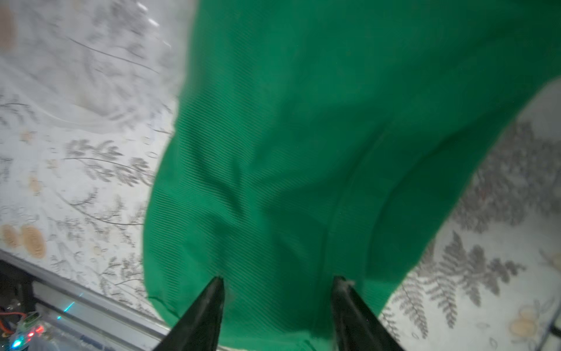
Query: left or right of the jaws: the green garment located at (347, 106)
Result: Right
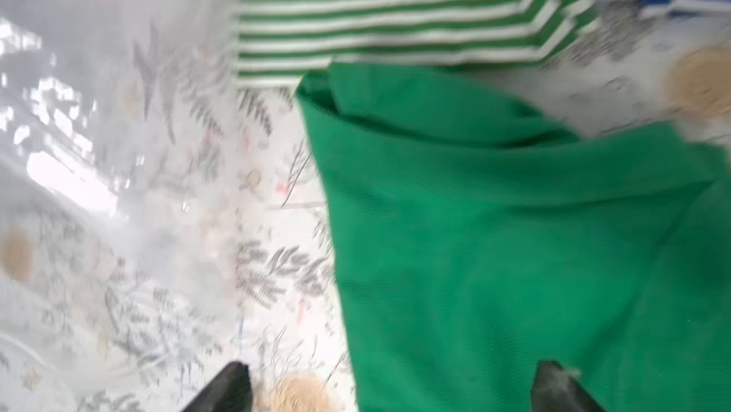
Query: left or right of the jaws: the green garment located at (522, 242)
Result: Right
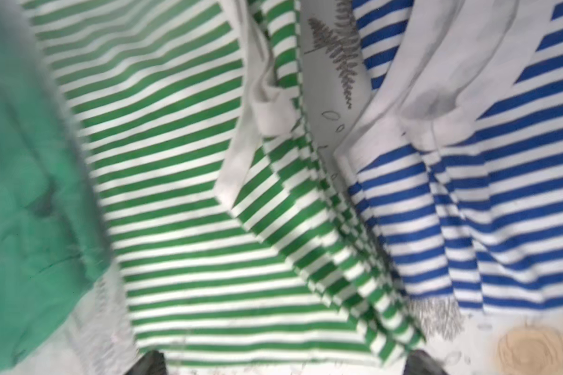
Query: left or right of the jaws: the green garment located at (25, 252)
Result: Left
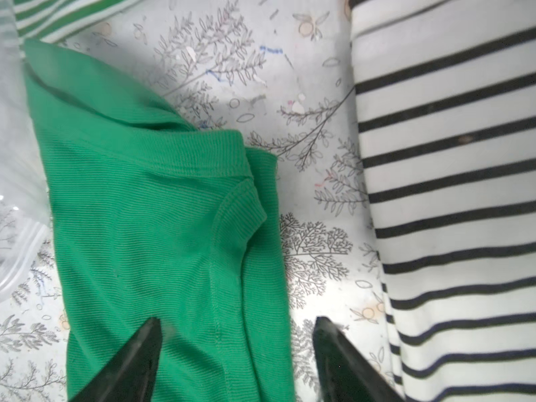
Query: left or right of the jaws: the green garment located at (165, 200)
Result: Left
